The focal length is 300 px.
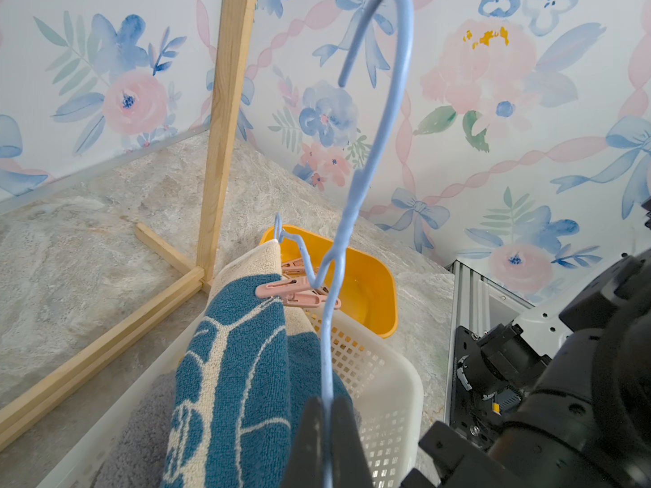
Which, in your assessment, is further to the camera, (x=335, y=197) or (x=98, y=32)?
(x=335, y=197)

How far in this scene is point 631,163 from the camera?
1.811ft

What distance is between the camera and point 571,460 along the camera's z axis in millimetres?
117

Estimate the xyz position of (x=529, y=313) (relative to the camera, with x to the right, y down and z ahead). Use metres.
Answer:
(0.298, 0.095, 0.439)

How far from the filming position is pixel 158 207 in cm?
54.4

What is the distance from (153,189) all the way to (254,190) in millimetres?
197

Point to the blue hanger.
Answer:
[364, 174]

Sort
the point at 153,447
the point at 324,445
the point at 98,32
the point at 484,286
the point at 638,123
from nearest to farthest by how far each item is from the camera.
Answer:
1. the point at 324,445
2. the point at 153,447
3. the point at 98,32
4. the point at 638,123
5. the point at 484,286

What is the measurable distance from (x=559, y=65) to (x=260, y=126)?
25.86 inches

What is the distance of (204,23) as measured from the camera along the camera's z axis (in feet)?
2.13

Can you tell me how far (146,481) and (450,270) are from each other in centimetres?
75.3

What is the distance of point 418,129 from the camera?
660mm

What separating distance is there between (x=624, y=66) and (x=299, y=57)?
0.60 metres

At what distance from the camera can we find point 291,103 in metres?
0.75

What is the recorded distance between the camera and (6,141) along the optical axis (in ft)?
1.42

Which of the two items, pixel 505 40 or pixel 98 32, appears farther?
pixel 505 40

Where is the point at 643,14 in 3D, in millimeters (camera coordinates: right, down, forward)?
(482, -326, 449)

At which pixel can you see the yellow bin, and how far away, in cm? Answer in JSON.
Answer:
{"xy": [373, 286], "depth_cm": 57.5}

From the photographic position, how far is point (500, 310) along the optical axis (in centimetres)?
71.9
